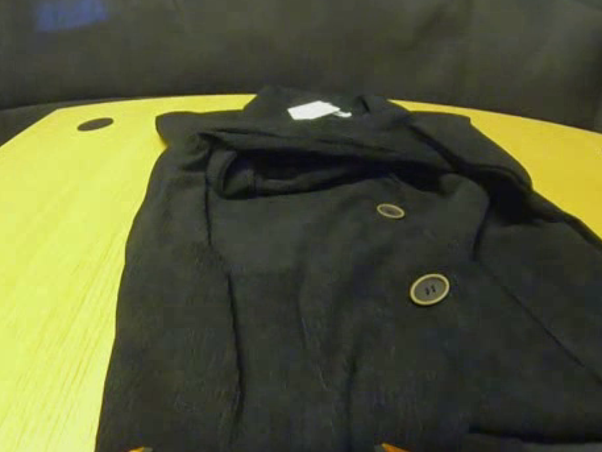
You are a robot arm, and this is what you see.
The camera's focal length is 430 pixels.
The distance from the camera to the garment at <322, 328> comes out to 8.1 in.
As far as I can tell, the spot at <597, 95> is 26.5 in from the camera.
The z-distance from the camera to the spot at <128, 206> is 12.9 in.
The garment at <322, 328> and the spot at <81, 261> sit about 7.0 in from each other.
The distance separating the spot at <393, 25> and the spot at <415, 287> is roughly 24.8 in.
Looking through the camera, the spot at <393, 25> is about 26.0 in away.
